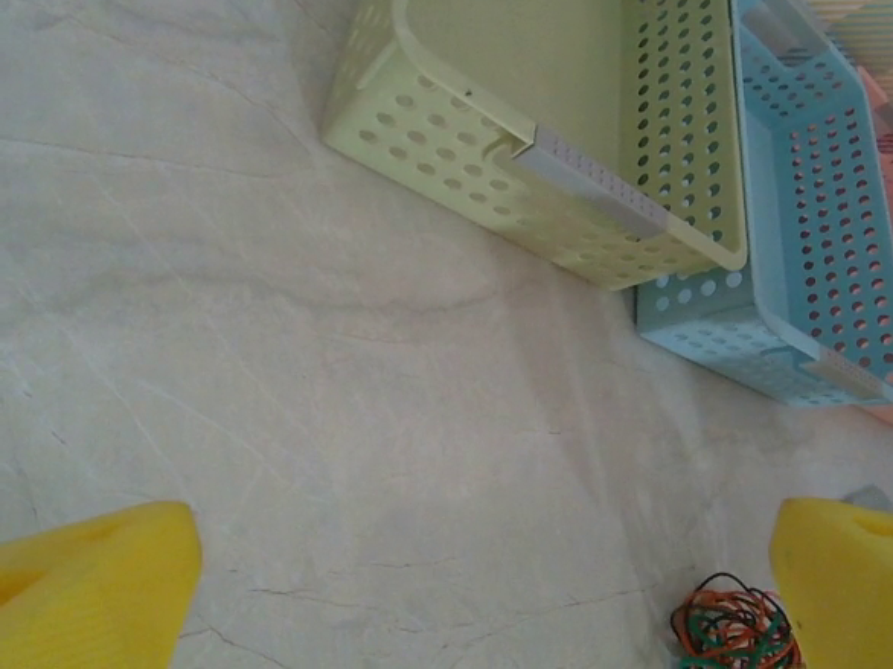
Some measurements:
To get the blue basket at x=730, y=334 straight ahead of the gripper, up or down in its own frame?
Down.
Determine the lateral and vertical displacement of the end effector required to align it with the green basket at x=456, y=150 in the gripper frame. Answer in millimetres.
Left 10 mm, then up 22 mm.
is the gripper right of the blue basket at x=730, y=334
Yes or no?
No.
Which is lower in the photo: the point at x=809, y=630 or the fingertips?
The point at x=809, y=630.
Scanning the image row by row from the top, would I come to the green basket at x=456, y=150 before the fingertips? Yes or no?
Yes.
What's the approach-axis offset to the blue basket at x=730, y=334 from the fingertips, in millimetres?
Roughly 220 mm.
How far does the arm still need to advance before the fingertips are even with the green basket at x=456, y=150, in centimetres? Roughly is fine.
Roughly 18 cm.
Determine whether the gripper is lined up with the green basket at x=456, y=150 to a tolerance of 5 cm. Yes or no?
Yes.
